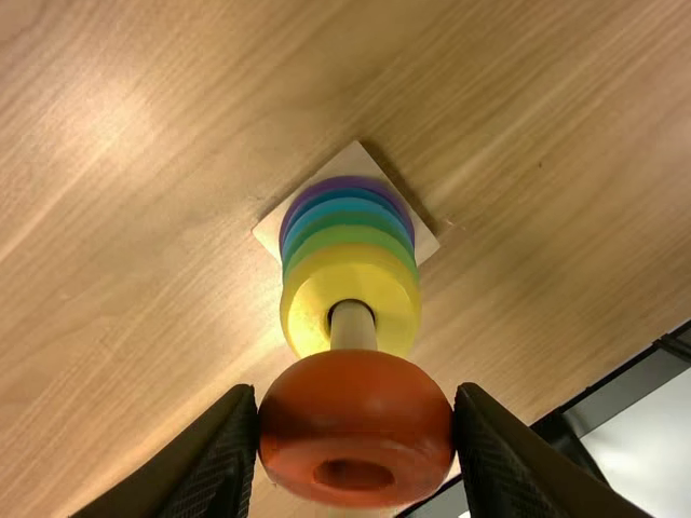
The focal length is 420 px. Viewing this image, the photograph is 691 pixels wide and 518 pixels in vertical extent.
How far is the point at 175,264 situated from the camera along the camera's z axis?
0.280 m

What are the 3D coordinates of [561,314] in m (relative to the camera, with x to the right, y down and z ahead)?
(0.149, 0.041, 0.295)

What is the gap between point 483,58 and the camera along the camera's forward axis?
0.815 ft

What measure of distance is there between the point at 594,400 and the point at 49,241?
41.7 centimetres

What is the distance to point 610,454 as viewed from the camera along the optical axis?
334mm

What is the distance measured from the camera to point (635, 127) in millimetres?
261

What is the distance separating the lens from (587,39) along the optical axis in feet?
0.808

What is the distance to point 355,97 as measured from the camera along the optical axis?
0.831 ft

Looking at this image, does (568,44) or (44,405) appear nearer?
(568,44)

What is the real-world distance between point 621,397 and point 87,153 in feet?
1.378

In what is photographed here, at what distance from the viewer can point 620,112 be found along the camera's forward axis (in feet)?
0.846

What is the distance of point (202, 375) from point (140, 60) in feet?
0.686

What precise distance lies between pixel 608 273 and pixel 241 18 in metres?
0.285

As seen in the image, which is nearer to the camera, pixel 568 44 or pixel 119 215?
pixel 568 44

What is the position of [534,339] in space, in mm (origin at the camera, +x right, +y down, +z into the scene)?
(132, 59, 300)

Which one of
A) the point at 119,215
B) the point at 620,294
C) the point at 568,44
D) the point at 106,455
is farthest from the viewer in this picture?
the point at 106,455

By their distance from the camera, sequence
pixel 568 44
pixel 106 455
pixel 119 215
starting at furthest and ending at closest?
pixel 106 455 > pixel 119 215 > pixel 568 44

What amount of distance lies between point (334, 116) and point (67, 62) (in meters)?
0.159

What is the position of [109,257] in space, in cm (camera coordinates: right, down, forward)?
(-15.9, 0.0, 27.8)

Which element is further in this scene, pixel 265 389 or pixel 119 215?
pixel 265 389

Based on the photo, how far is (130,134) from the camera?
257mm

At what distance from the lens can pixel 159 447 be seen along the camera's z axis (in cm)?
32.0

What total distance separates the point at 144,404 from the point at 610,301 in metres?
0.343
